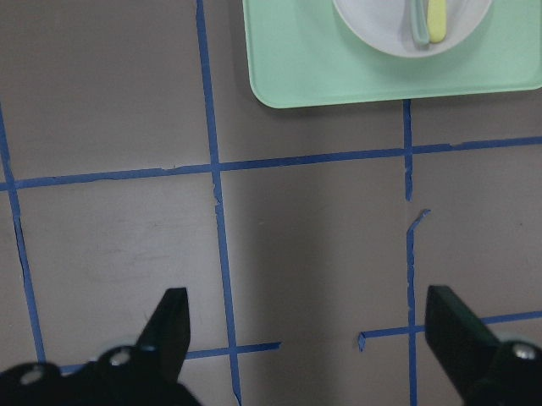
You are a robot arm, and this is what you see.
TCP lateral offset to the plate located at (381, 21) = 4.0 in to the right
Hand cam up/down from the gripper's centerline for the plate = up
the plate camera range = 18.1 in
